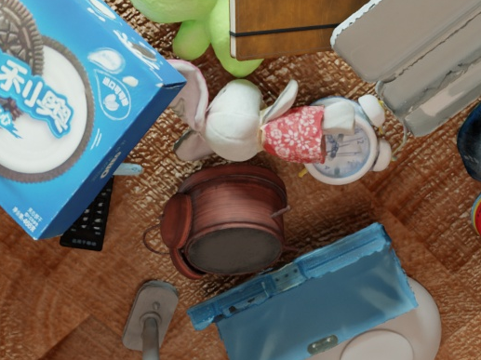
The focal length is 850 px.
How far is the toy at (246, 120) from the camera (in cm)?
84.2
